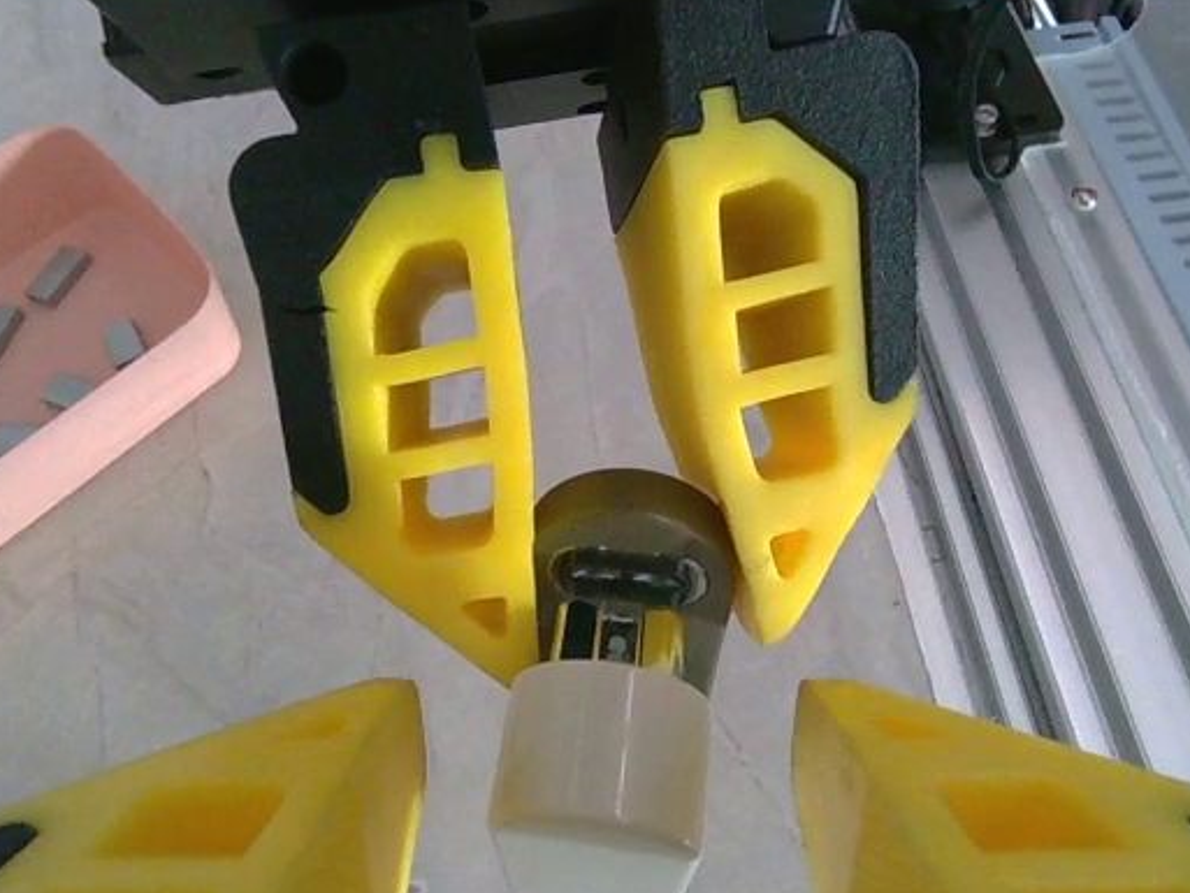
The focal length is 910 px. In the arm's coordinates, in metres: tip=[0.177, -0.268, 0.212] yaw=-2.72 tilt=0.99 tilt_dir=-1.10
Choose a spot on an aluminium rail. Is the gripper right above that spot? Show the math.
Aluminium rail: pixel (1170, 360)
Going straight down, the gripper lands at: (609, 730)
Error right in the image ≈ 0.193 m
Error up in the image ≈ 0.156 m
Image right, in the arm's axes = (cos(yaw), sin(yaw)) = (cos(-2.72), sin(-2.72)) = (-0.912, -0.409)
Image up, in the arm's axes = (-sin(yaw), cos(yaw)) = (0.409, -0.912)
Move = error right × image right + error up × image up = 0.193 × (-0.912, -0.409) + 0.156 × (0.409, -0.912) = (-0.112, -0.221) m
New position = tip + move = (0.177, -0.268) + (-0.112, -0.221) = (0.065, -0.489) m
Length of the move = √((-0.112)² + (-0.221)²) = 0.248 m
Lined up (within 0.02 m)? 0.248 ≥ 0.02, so no
